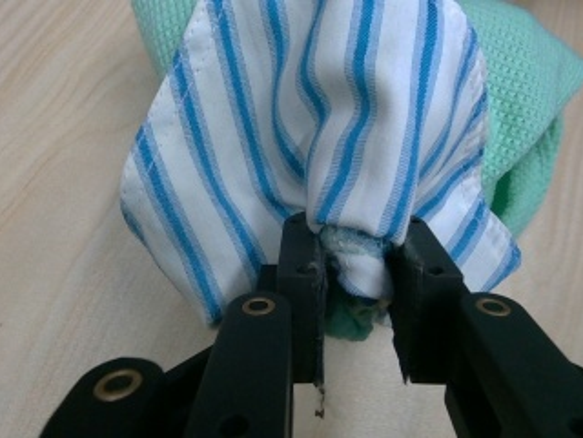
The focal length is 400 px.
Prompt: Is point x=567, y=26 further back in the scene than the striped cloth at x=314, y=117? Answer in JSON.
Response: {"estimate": true}

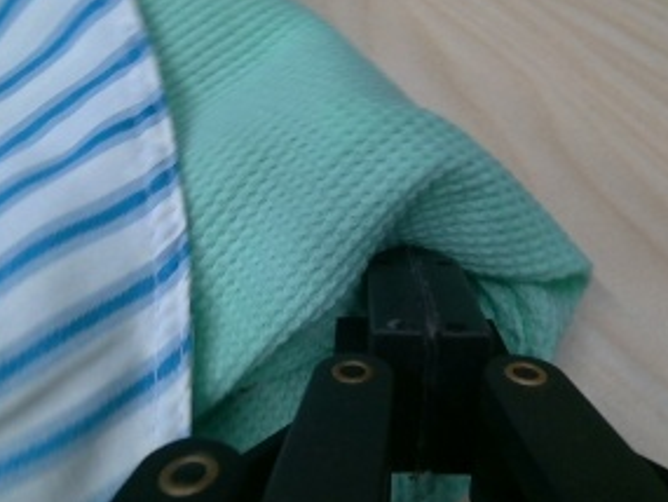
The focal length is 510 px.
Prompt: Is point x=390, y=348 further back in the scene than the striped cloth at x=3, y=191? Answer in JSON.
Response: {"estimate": false}

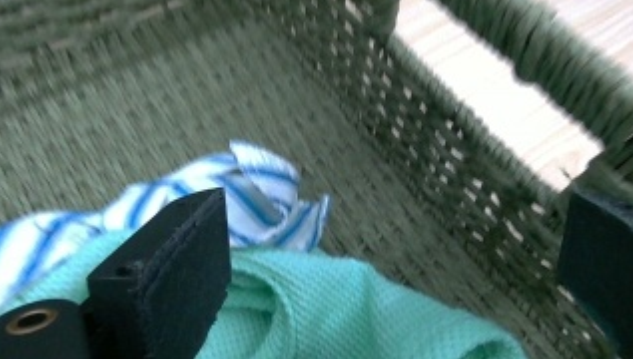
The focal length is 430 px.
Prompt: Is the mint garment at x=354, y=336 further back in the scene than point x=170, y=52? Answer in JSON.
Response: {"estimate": false}

